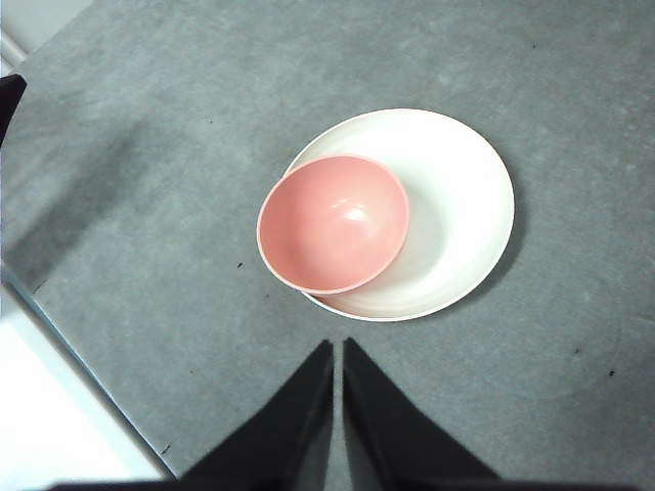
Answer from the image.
In camera coordinates, the bowl near (333,224) has a depth of 40.6 centimetres.
In this image, the depth of the plate near (461,205) is roughly 38.7 centimetres.
Along the camera's viewing axis, the point at (363,341) is 36.5 centimetres out.
Between the point at (553,253) and the point at (518,114), the one that comes first in depth is the point at (553,253).
Comparing the point at (286,316) and the point at (126,153), the smaller distance from the camera belongs to the point at (286,316).
